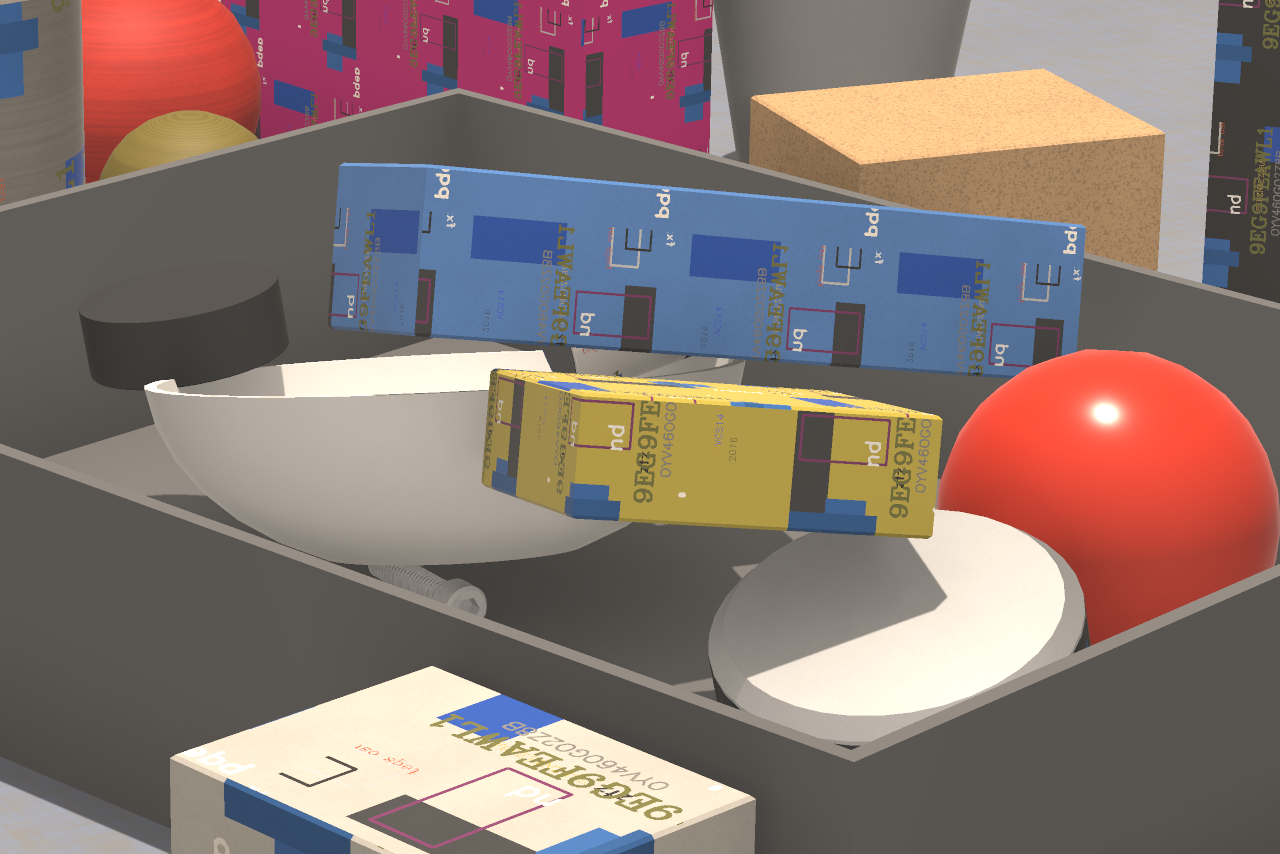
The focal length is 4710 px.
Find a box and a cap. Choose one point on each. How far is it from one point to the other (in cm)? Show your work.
Box: pixel (698, 272), depth ~ 110.9 cm
Cap: pixel (184, 325), depth ~ 117.9 cm
Gap across the image ~ 12.8 cm
Depth gap = 117.9 - 110.9 = 7.0 cm
Total distance = sqrt(gap across the image**2 + depth gap**2) = sqrt(12.8**2 + 7.0**2) = 14.6 cm
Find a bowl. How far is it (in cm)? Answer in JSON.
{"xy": [373, 456], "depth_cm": 109.8}
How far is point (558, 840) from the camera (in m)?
0.891
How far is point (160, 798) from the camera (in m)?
1.050
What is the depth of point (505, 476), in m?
1.073
